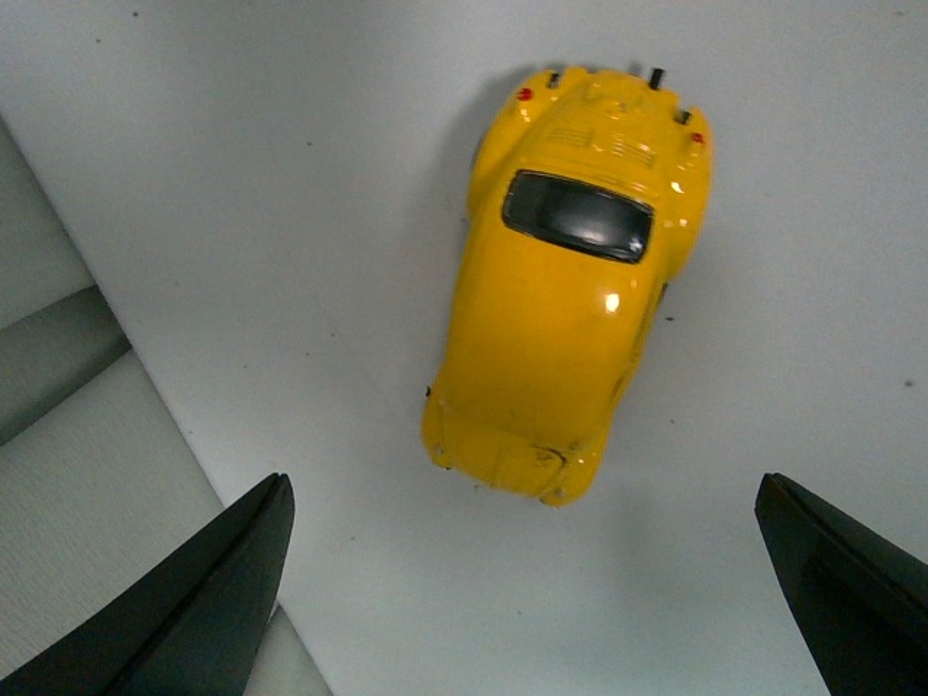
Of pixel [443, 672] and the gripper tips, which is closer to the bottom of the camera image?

Pixel [443, 672].

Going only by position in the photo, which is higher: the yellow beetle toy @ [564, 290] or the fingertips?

The yellow beetle toy @ [564, 290].

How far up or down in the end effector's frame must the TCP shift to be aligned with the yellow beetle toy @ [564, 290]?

Up by 2.8 cm.

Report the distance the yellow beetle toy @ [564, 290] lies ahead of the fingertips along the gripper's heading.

Around 1.8 cm.

